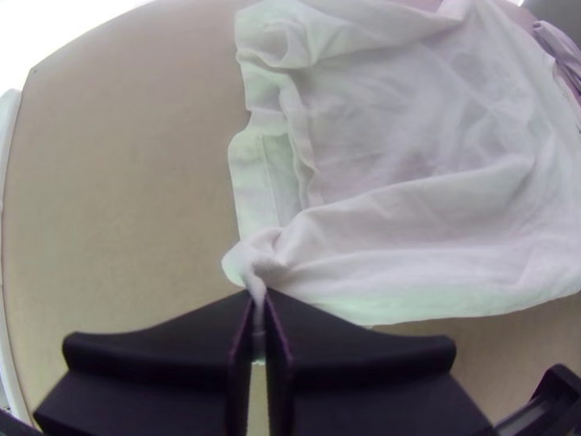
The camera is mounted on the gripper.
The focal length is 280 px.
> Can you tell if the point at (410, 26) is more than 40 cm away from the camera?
no
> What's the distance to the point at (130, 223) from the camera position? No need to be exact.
19 cm
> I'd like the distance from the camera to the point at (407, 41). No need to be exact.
24 cm
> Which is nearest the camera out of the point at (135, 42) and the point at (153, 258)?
the point at (153, 258)
